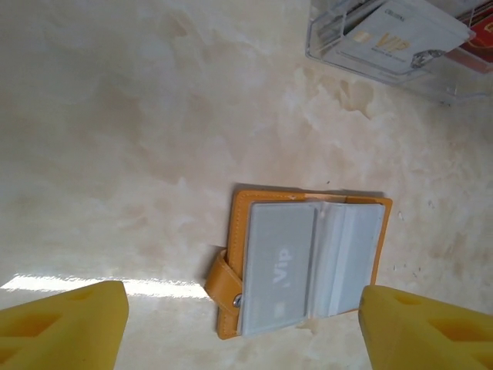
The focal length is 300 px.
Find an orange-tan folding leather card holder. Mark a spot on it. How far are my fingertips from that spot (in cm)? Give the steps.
Where the fingertips would meet: pixel (243, 298), depth ≈ 9.4 cm
Orange-tan folding leather card holder: pixel (298, 261), depth ≈ 22.2 cm
Ahead = object depth − fingertip depth = 22.2 − 9.4 = 12.8 cm
Right of the fingertips ≈ 4.1 cm
Down from the fingertips ≈ 2.0 cm
Distance = √(ahead² + right² + down²) = √(12.8² + 4.1² + 2.0²) = 13.6 cm
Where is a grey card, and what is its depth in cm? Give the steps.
Position in the image: (280, 240)
Edge pixels: (271, 329), (284, 203)
Size in the image = √((284 − 271)² + (329 − 203)²) = 127 px
Physical size ≈ 9.2 cm
Distance = focal length × physical size ÷ size in the image = 300 × 9.2 ÷ 127 = 21.7 cm
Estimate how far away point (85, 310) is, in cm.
7.2
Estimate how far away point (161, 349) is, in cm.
19.0
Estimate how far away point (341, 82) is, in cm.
22.9
